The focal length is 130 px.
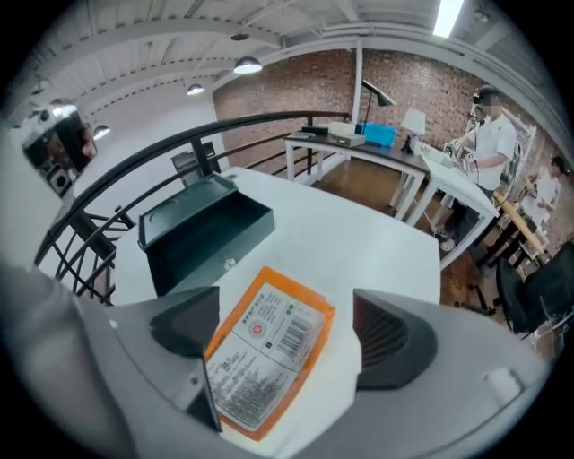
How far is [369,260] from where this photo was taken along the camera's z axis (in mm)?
233

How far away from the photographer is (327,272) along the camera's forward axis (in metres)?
0.227

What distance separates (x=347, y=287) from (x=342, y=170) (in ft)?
8.556

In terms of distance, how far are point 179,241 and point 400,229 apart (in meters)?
0.529

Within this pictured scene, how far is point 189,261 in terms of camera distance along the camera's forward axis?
0.800ft

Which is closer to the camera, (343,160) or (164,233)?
(164,233)

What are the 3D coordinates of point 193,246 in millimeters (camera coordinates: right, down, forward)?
(-212, 45, 269)

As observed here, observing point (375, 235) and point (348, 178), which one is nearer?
point (375, 235)

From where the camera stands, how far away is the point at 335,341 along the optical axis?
5.92 inches

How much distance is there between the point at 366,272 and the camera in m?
0.218

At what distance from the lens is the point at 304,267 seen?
0.782 ft

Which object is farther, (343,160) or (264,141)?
(343,160)

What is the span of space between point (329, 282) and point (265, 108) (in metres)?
4.898

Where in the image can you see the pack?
[269,354]

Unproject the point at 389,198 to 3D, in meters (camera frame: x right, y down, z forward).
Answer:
(1.496, -0.421, 1.693)

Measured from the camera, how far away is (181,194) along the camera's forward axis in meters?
0.301

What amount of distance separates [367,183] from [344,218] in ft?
7.166

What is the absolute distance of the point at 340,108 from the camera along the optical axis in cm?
243.7
